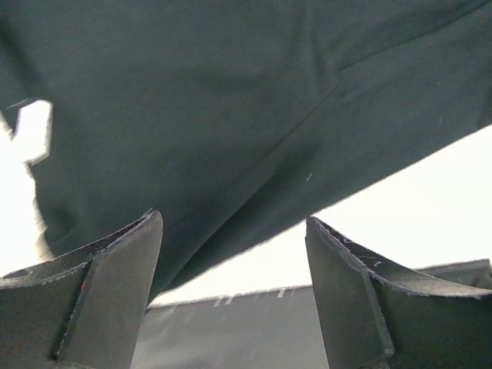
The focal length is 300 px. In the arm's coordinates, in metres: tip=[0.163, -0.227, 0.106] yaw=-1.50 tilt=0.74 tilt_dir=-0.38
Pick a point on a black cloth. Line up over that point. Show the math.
Black cloth: pixel (234, 117)
Spot straight below the gripper: (192, 183)
Error right in the image ≈ 0.035 m
Error up in the image ≈ 0.051 m
Image right, in the arm's axes = (cos(yaw), sin(yaw)) = (cos(-1.50), sin(-1.50)) = (0.071, -0.997)
Image up, in the arm's axes = (-sin(yaw), cos(yaw)) = (0.997, 0.071)
Move = error right · image right + error up · image up = 0.035 · (0.071, -0.997) + 0.051 · (0.997, 0.071) = (0.053, -0.031) m
Target = tip + move = (0.163, -0.227) + (0.053, -0.031) = (0.216, -0.258) m
Distance to move = √(0.053² + (-0.031)²) = 0.061 m
Already lined up (within 0.02 m)? 0.061 ≥ 0.02, so no
